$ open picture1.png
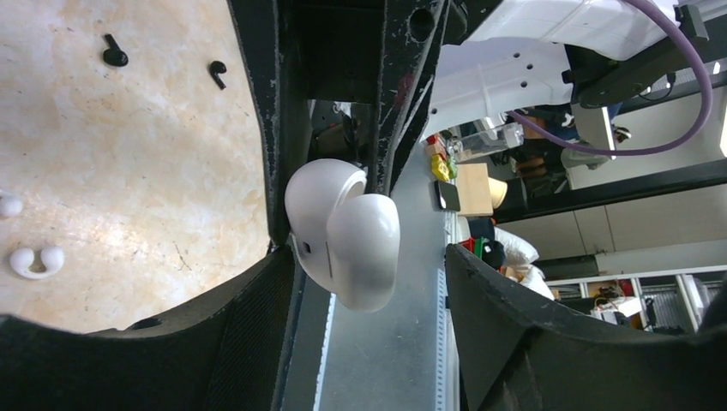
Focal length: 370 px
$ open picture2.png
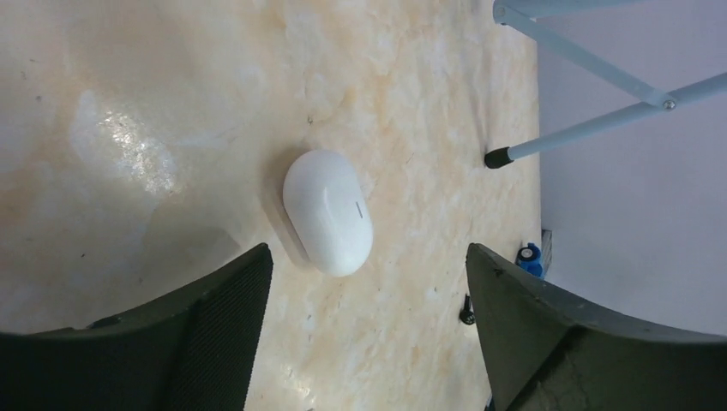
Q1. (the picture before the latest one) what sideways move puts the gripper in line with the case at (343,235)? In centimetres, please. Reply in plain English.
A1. The lateral shift required before the jaws line up with the case at (343,235) is 0.8 centimetres to the left.

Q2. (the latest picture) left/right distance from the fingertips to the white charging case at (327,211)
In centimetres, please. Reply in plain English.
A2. In the left-right direction, the white charging case at (327,211) is displaced from the claw by 1.8 centimetres to the left.

